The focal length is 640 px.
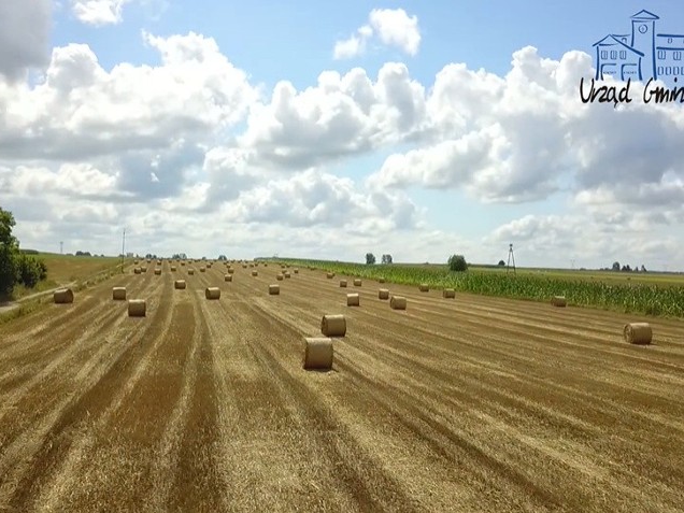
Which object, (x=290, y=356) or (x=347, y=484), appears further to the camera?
(x=290, y=356)

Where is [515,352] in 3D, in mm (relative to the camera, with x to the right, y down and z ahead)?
(5558, 3068, 20607)

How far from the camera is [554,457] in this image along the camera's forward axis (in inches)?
391

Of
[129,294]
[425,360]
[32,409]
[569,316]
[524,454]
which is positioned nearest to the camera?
[524,454]

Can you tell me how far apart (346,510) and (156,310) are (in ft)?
87.9

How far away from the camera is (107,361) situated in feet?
58.4

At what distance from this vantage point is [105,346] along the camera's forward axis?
20617 millimetres

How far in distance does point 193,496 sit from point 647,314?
3430cm

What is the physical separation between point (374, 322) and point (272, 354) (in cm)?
1035

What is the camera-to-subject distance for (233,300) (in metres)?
39.4

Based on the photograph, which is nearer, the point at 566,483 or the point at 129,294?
the point at 566,483

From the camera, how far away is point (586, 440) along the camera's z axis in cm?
1096

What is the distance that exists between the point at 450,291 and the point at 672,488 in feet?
126

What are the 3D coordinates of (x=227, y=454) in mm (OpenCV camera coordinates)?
(-1760, 3041, 9828)

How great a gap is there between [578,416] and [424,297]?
3509cm

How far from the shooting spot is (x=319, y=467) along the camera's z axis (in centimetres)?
934

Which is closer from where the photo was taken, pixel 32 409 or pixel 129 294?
pixel 32 409

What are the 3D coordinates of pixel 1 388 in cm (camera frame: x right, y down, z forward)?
(-770, 300, 1441)

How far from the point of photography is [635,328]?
23190 mm

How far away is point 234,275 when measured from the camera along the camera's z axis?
74.5 metres

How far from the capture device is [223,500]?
807 centimetres

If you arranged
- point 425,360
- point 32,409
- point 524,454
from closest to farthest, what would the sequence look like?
point 524,454 < point 32,409 < point 425,360

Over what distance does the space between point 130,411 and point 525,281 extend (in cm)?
4695
